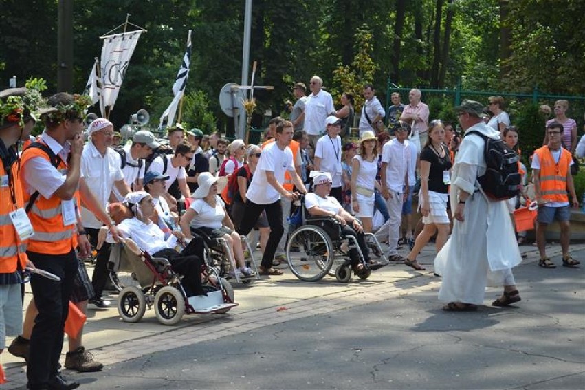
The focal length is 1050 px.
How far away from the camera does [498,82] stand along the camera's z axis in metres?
28.7

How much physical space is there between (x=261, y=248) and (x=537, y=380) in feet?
22.4

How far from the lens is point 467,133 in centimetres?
1087

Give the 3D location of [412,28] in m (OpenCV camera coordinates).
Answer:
(6.22, -8.65, 54.81)

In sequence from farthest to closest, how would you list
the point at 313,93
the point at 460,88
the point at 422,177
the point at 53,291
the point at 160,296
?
the point at 460,88 → the point at 313,93 → the point at 422,177 → the point at 160,296 → the point at 53,291

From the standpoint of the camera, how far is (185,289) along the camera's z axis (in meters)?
10.2

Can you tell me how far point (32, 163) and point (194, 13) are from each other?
3796 centimetres

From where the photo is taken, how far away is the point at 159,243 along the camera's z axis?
10477 millimetres

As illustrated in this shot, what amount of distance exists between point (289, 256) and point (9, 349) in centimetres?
566

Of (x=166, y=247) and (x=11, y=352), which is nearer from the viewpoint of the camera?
(x=11, y=352)

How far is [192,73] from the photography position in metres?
41.5

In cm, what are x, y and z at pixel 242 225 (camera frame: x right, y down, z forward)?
(-65, 39, 1360)

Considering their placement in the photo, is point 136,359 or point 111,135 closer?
point 136,359

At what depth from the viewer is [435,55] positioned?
5056 cm

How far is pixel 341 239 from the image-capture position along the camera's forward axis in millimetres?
12992

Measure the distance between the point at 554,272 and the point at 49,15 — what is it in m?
34.8

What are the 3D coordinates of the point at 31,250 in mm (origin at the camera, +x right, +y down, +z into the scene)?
(-1773, 379, 7173)

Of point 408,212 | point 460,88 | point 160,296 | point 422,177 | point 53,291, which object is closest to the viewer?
point 53,291

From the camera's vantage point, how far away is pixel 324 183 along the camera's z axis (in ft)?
44.0

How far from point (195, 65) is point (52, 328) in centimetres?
3525

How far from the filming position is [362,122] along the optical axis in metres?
21.0

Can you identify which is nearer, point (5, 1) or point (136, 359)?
point (136, 359)

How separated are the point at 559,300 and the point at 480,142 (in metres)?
2.00
